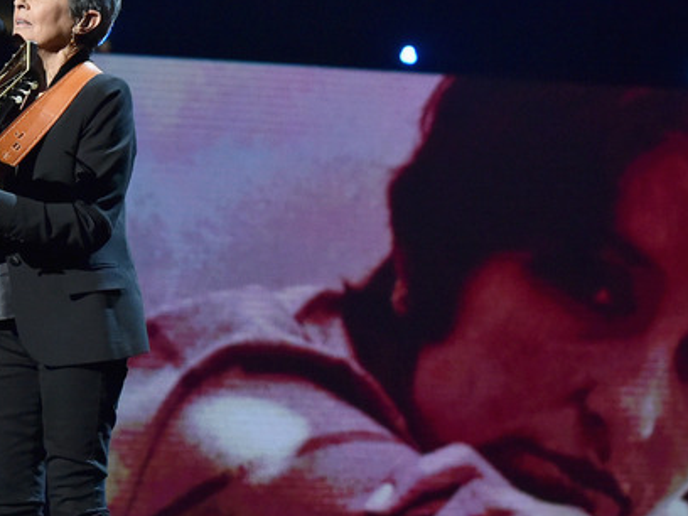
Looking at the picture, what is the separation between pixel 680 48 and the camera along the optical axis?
307 inches

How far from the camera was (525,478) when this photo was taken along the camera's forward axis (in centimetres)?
738

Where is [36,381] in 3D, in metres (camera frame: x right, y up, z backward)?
(-0.54, -0.22, -4.50)

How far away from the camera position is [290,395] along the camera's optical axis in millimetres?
7280

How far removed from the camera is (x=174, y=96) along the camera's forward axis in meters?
7.29

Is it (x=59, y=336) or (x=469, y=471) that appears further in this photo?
(x=469, y=471)

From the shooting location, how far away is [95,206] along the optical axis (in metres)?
4.36

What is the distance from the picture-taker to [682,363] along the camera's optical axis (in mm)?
7570

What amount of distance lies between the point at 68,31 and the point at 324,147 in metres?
2.87

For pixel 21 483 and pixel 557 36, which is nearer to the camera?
pixel 21 483

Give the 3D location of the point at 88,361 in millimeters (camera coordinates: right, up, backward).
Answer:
(-434, -176, -4325)

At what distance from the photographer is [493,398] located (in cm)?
742

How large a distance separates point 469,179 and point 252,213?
66 centimetres

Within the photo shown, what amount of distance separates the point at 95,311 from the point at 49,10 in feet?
1.82

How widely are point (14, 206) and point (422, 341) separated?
11.0ft

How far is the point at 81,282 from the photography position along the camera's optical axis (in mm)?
4377

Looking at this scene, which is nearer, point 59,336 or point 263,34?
point 59,336

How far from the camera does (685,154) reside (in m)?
7.67

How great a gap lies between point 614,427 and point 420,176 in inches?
36.6

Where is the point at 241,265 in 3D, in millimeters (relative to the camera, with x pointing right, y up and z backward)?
(-292, -22, -7294)

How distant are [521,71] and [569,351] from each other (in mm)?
864
